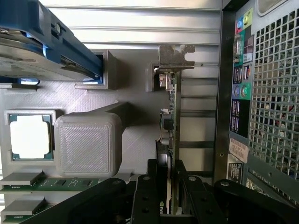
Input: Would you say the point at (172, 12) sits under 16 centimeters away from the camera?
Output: no
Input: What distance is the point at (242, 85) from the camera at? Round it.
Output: 19 centimeters
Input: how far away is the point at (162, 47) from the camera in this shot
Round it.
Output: 10 centimeters
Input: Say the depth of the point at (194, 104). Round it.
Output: 23 centimeters
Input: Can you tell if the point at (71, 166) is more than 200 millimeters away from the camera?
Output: no
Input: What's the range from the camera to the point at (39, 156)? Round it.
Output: 21 centimeters
